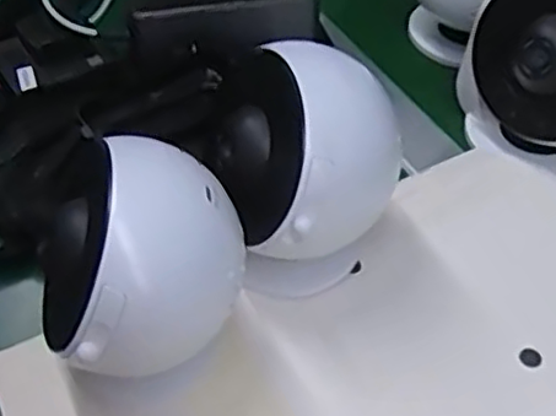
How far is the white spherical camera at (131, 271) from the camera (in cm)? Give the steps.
Endpoints: (134, 135), (134, 378)
Actual size ≈ 10.7 cm
Size in pixels = 378 − 135 = 243 px
Focal length ≈ 750 px
Depth = focal length × actual size / size in pixels = 750 × 10.7 / 243 = 33.0 cm
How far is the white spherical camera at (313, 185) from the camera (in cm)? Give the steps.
Endpoints: (301, 40), (301, 296)
Actual size ≈ 13.1 cm
Size in pixels = 296 − 40 = 256 px
Depth = focal length × actual size / size in pixels = 750 × 13.1 / 256 = 38.4 cm
